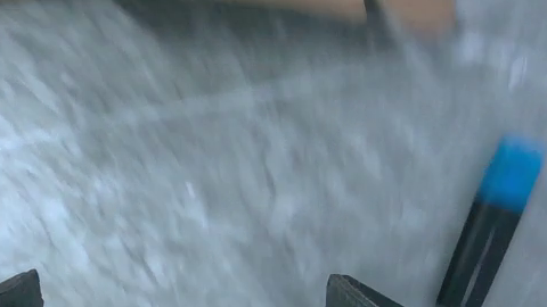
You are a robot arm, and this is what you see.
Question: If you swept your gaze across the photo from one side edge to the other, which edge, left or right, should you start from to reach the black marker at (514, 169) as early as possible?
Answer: right

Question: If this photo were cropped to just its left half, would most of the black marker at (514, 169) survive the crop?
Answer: no

